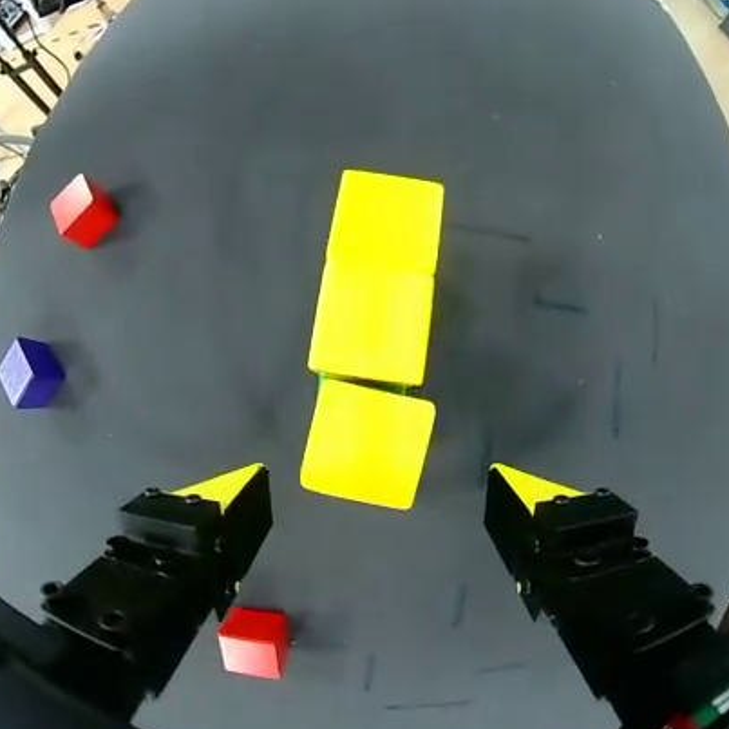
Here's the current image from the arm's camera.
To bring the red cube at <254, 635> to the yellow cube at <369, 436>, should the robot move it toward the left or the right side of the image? Right
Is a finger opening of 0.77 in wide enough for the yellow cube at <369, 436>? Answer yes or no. No
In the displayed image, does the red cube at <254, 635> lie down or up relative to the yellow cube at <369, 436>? Down
